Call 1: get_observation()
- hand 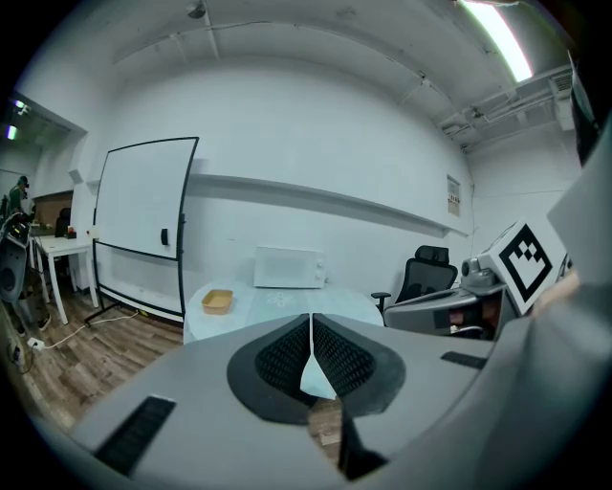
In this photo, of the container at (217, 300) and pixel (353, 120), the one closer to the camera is the container at (217, 300).
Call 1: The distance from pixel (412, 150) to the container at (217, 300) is 222 centimetres.
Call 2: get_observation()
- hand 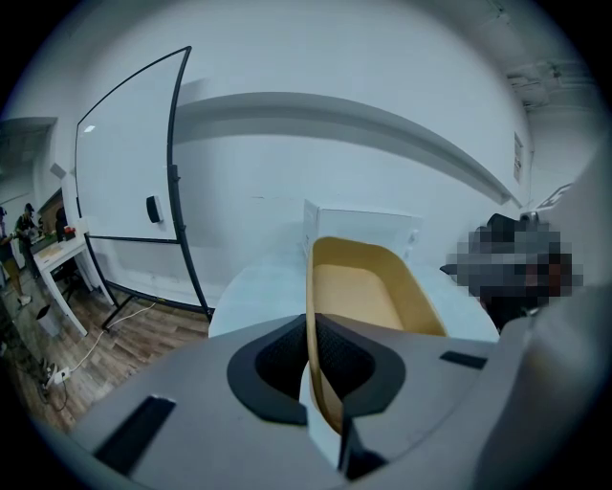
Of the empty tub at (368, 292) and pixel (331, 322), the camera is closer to pixel (331, 322).
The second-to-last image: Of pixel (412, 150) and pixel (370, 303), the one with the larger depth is pixel (412, 150).
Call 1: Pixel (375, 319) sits 62 centimetres from the camera.
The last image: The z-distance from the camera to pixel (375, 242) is 48 centimetres.
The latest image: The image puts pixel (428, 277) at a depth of 55 centimetres.
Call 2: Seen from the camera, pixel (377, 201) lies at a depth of 81 centimetres.
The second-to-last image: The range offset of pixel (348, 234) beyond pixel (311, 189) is 22 centimetres.
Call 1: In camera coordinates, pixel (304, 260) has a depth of 88 centimetres.
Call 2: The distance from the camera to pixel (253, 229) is 83 centimetres.
